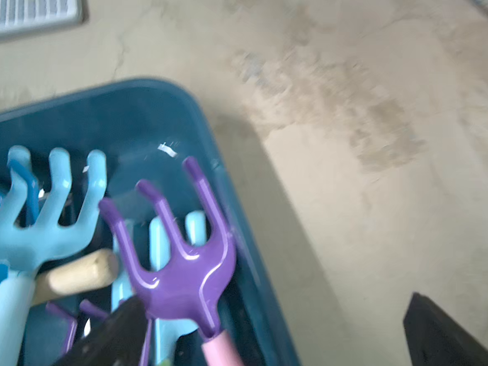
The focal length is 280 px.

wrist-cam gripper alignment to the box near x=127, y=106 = 13.7 centimeters left and 1.7 centimeters up.
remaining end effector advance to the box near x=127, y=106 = 17.7 centimeters.
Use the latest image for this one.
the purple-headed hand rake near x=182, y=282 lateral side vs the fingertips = Left.
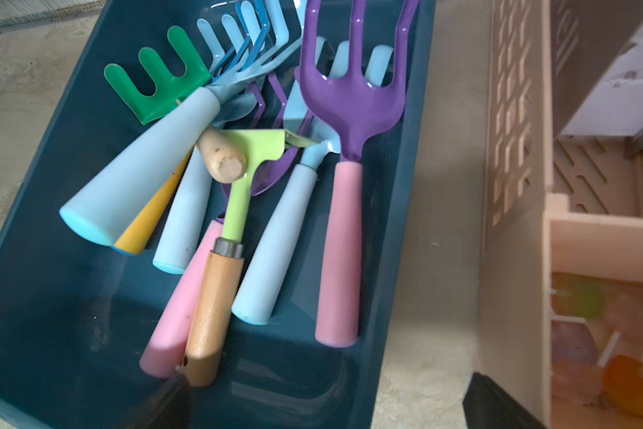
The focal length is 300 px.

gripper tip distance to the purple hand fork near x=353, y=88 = 17.7 centimeters.
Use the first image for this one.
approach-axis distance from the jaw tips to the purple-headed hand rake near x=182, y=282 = 7.4 centimeters.
